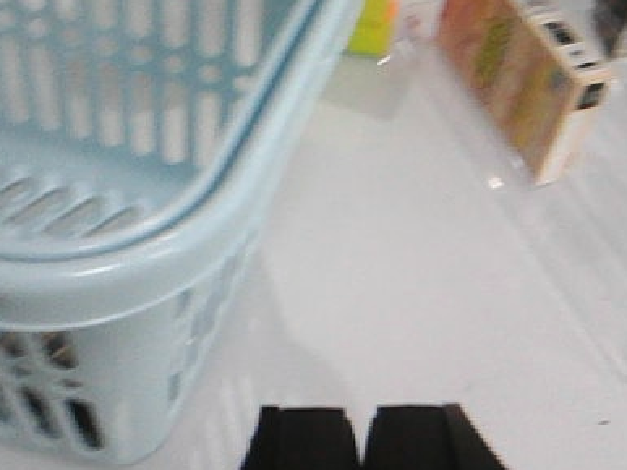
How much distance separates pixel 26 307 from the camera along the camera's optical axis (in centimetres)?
21.4

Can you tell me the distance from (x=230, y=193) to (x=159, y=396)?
0.411 feet

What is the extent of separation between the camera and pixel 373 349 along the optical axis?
42.1 centimetres

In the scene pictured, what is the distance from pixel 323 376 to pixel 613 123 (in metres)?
0.294

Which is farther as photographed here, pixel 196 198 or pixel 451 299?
pixel 451 299

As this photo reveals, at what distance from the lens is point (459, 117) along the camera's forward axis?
0.544 m

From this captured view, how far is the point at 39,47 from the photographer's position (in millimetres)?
430

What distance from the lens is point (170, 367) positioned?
0.316m

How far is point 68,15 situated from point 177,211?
0.744 feet

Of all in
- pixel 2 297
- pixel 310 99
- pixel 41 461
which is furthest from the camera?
pixel 41 461

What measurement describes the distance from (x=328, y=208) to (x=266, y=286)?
0.071 m

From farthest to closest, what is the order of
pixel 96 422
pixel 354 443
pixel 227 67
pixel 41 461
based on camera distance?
pixel 227 67, pixel 41 461, pixel 96 422, pixel 354 443

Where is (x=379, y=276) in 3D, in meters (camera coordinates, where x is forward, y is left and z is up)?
(0.453, -0.038, -0.024)

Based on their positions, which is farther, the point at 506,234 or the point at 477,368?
the point at 506,234

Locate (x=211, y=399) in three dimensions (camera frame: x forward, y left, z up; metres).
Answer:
(0.396, 0.050, -0.081)

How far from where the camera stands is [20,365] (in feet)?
0.957

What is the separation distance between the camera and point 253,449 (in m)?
0.102

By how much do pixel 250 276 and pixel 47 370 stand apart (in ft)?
0.559

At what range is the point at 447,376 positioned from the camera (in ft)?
1.355

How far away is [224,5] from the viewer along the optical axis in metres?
0.380

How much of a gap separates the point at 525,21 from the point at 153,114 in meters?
0.224

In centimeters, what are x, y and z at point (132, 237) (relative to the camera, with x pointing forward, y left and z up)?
(22.0, 4.9, -0.1)
